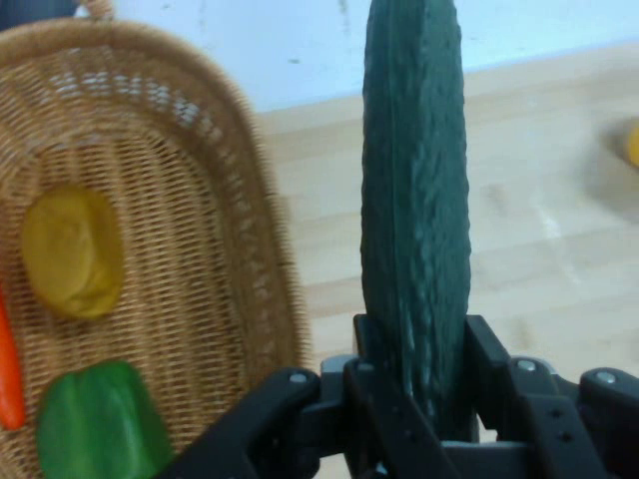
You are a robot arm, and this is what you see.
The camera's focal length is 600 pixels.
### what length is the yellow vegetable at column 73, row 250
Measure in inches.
Maybe 3.3 inches.

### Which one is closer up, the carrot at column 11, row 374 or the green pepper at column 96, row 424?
The green pepper, it seems.

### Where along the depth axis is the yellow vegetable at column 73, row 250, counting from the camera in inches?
Depth: 14.6 inches.

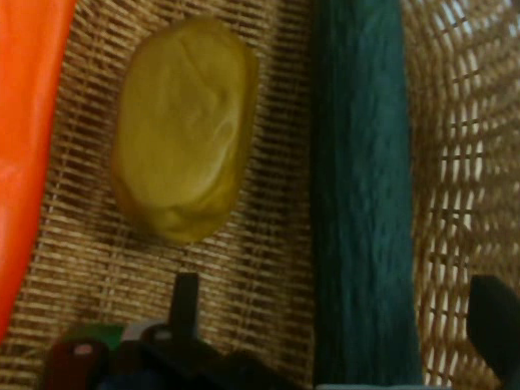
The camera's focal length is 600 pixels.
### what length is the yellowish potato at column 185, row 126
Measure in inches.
Maybe 3.5 inches.

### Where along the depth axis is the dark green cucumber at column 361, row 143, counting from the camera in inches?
Depth: 8.8 inches.

